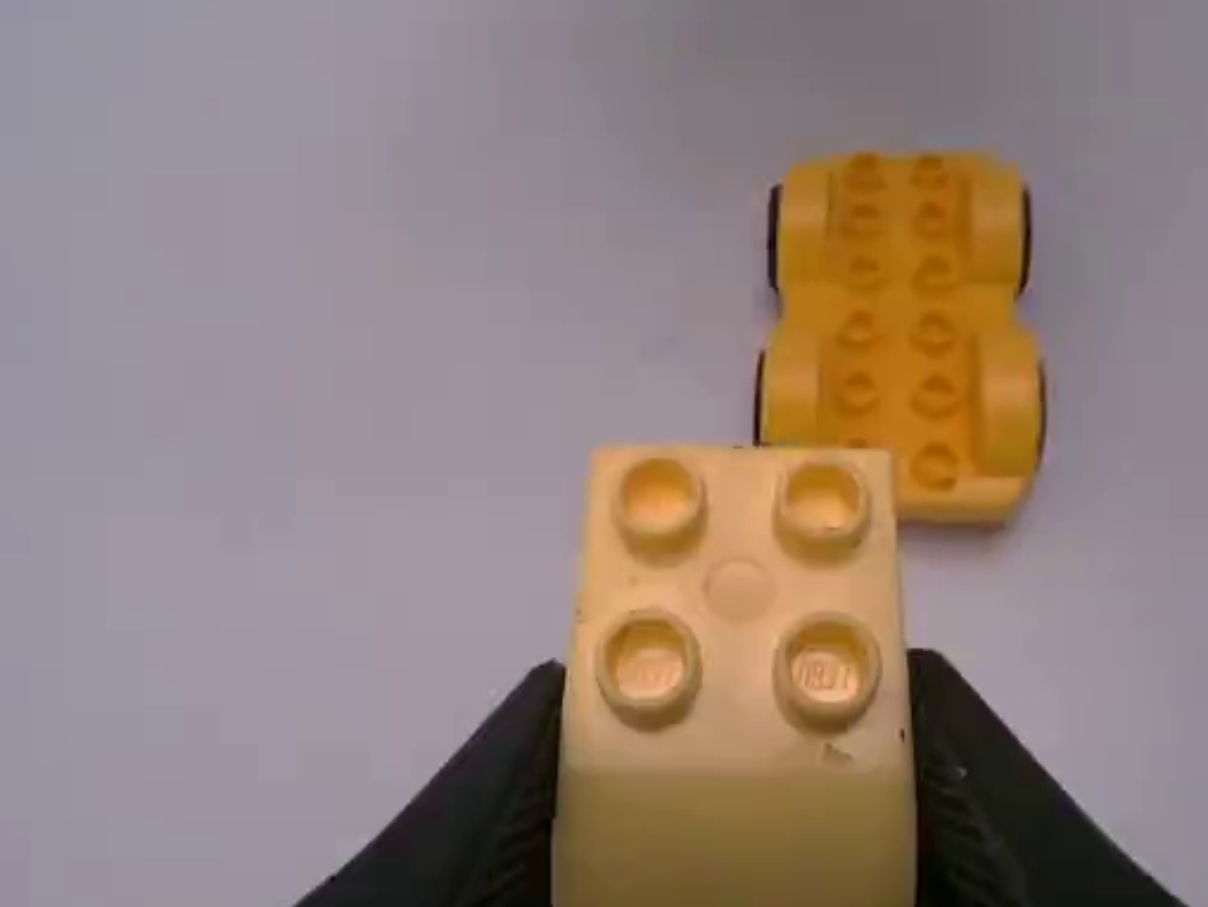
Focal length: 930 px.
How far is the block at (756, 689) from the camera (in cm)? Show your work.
True size ≈ 3.2 cm
Edges: (566, 689), (907, 689)
Size in pixels = 907 - 566 = 341 px
Distance = focal length × true size / size in pixels = 930 × 3.2 / 341 = 8.7 cm
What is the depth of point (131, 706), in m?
0.195
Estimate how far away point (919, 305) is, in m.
0.207
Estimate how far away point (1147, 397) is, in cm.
21.2
